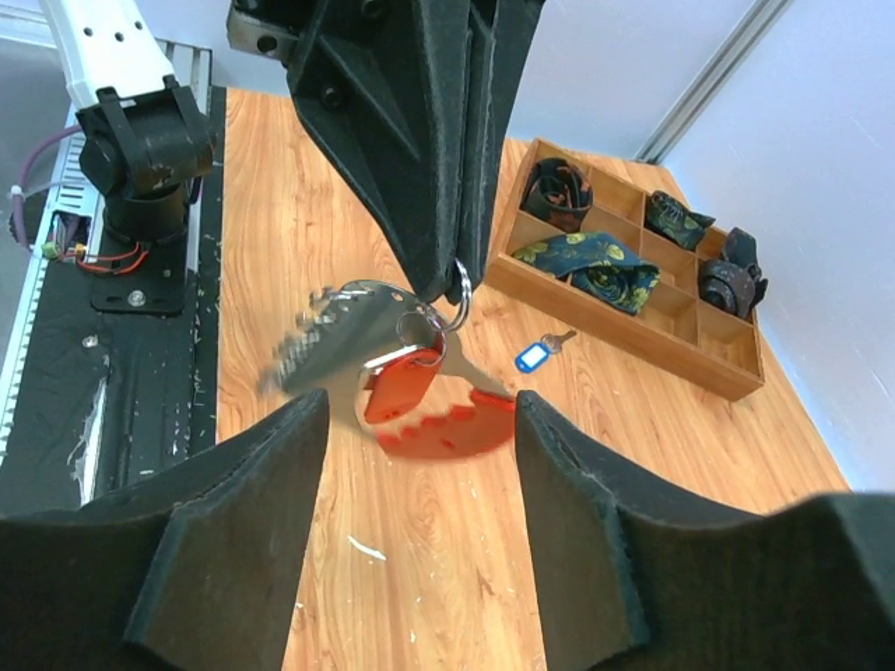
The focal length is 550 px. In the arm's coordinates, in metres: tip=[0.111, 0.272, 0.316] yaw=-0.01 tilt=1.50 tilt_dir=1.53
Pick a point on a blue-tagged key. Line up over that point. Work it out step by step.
Blue-tagged key: at (533, 357)
Spot straight below the gripper: (408, 419)
Gap right in the picture ≈ 0.223 m
Gap up in the picture ≈ 0.251 m
Picture right, in the arm's axes = (cos(yaw), sin(yaw)) = (cos(-0.01), sin(-0.01)) = (1.000, -0.010)
Picture up, in the arm's axes = (-sin(yaw), cos(yaw)) = (0.010, 1.000)
Move = gap right × picture right + gap up × picture up = 0.223 × (1.000, -0.010) + 0.251 × (0.010, 1.000) = (0.226, 0.249) m
New position = tip + move = (0.111, 0.272) + (0.226, 0.249) = (0.337, 0.521) m
Distance to move = √(0.226² + 0.249²) = 0.336 m
Lined up already (within 0.02 m)? 0.336 ≥ 0.02, so no
